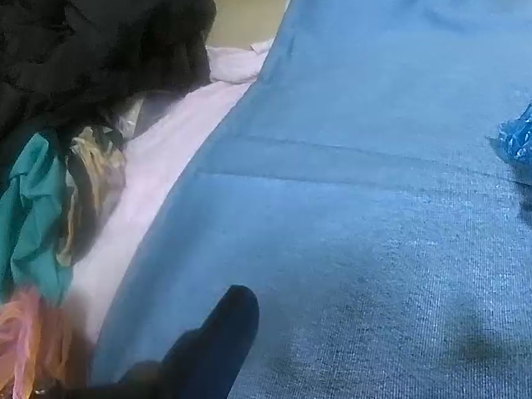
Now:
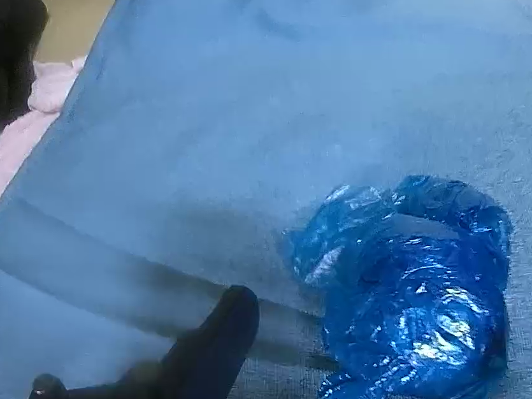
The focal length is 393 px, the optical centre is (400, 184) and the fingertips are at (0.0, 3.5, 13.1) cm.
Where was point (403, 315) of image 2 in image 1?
out of view
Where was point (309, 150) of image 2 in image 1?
[497, 94]
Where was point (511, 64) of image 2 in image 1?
out of view
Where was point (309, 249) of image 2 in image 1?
[519, 135]
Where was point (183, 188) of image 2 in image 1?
[406, 115]
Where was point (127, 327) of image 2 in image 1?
[381, 190]
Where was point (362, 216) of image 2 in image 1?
out of view
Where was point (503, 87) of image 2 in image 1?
out of view
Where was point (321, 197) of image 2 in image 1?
[517, 113]
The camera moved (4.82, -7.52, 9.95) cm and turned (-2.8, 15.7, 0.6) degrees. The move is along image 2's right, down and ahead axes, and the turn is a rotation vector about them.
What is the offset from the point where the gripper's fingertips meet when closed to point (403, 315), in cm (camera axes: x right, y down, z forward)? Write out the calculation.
In image 1: out of view, so can't triangulate
Depth by eye ~ 11.4 cm
Right of the camera ~ 0.1 cm
Down from the camera ~ 4.0 cm
From the fingertips = (right, down, depth) - fingertips = (0.1, 4.0, 11.4) - (0.0, 3.5, 13.1) = (0.1, 0.5, -1.7) cm
Between the fingers? yes
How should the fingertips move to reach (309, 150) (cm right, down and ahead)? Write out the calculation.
In image 1: (497, 94)
Lens distortion: too large to triangulate
Depth by eye ~ 23.7 cm
Right of the camera = (x - centre x) * depth / focal length = (309 - 400) * 23.7 / 393 = -5.5 cm
Down from the camera = (y - centre y) * depth / focal length = (150 - 184) * 23.7 / 393 = -2.1 cm
From the fingertips = (right, down, depth) - fingertips = (-5.5, -2.1, 23.7) - (0.0, 3.5, 13.1) = (-5.5, -5.6, 10.6) cm
Between the fingers? no
